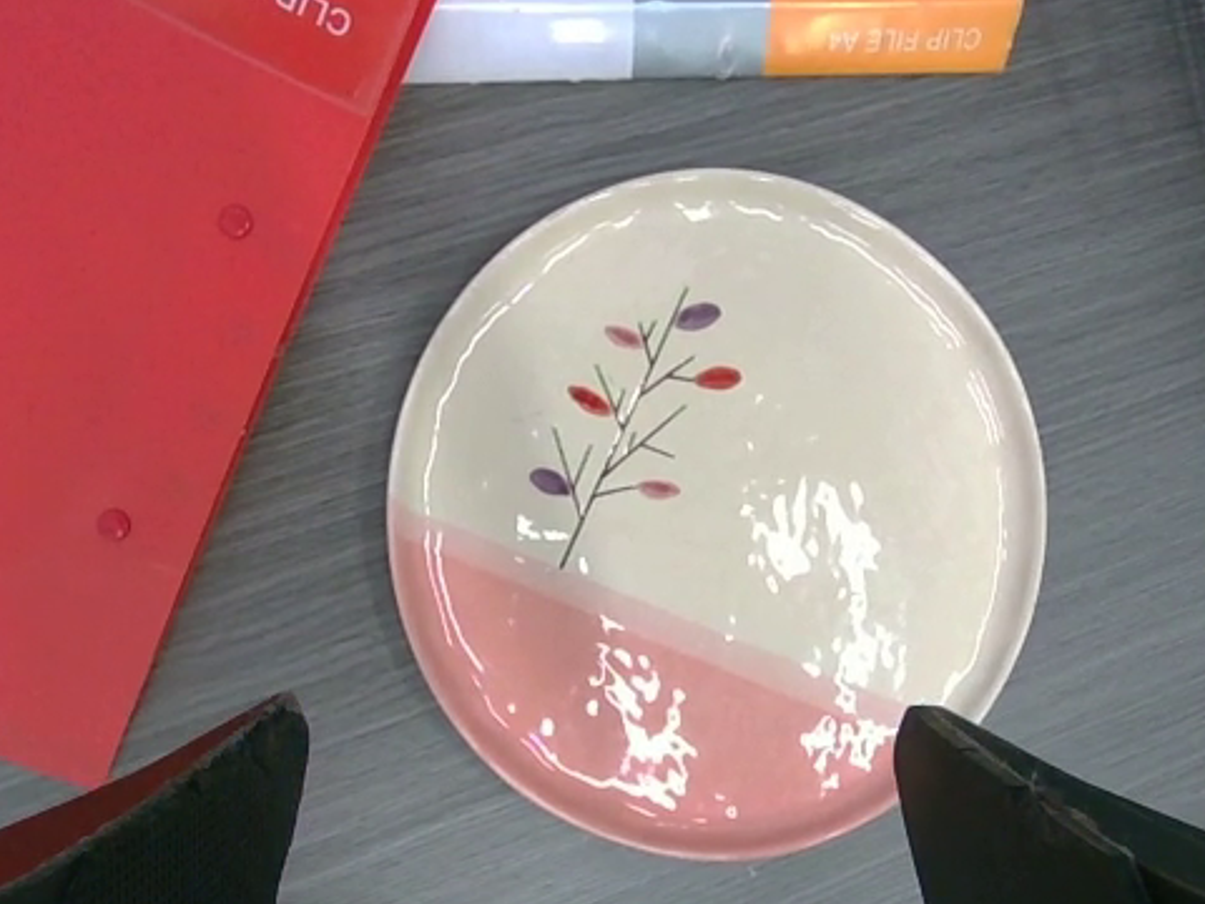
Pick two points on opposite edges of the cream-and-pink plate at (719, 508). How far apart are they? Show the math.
True size ≈ 20.9 cm
Edge pixels: (472, 745), (953, 277)
Size in the image = √((953 - 472)² + (745 - 277)²) = 671 px
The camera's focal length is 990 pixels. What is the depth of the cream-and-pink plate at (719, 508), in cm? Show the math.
Distance = focal length × true size / size in the image = 990 × 20.9 / 671 = 30.8 cm
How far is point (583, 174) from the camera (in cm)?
29.9
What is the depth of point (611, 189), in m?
0.289
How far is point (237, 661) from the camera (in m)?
0.284
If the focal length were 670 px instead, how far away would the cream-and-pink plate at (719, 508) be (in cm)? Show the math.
Distance = focal length × true size / size in the image = 670 × 20.9 / 671 = 20.9 cm
